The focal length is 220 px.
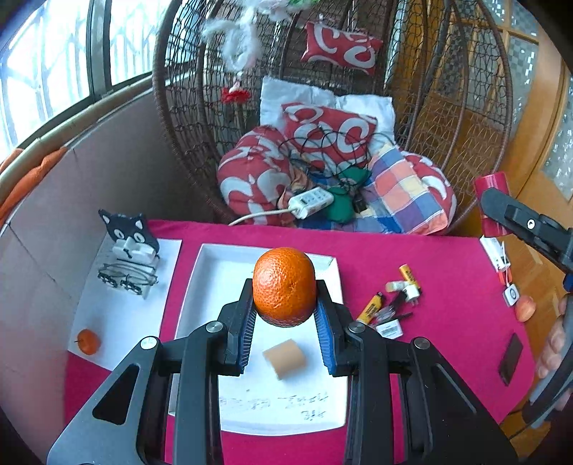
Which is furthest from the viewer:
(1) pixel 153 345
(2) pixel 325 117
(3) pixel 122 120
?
(2) pixel 325 117

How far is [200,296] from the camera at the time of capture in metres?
0.351

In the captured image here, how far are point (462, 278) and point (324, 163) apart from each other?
59.4 cm

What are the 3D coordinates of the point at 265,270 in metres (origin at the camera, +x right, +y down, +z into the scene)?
(-0.008, 0.017, 0.098)

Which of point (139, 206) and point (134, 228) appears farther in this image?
point (139, 206)

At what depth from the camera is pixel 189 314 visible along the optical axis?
12.45 inches

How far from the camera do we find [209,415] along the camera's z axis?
0.132 feet

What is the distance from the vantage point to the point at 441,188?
0.496m

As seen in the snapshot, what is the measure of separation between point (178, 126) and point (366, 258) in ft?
1.627

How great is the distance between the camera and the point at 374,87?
0.743 metres

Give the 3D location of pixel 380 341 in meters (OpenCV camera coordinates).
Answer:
(0.035, 0.039, 0.067)

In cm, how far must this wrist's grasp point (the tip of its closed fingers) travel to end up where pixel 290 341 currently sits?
20.0

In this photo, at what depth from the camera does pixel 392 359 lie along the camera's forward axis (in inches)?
2.45

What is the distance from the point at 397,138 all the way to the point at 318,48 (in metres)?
0.490

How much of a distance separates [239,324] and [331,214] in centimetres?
50.9

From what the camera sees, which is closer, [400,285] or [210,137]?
[400,285]

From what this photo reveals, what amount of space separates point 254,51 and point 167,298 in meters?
0.542

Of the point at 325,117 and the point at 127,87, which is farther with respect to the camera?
the point at 325,117

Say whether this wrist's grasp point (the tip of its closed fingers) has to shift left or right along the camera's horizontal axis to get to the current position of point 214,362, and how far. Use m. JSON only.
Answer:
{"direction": "left", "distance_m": 0.024}

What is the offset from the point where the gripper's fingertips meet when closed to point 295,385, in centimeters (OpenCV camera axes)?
(1.8, 19.4, 14.7)

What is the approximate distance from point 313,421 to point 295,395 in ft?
0.178

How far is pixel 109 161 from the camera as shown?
0.361 metres

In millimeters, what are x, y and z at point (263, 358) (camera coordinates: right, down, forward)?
(-32, 192, 300)

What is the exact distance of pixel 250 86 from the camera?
66.8cm

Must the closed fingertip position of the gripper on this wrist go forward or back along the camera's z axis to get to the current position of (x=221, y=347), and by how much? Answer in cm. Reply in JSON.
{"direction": "back", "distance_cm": 5.9}

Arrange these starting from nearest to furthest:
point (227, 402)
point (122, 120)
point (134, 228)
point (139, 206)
point (227, 402)
point (134, 228)
point (122, 120)
point (139, 206)

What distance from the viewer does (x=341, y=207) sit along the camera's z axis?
563 mm
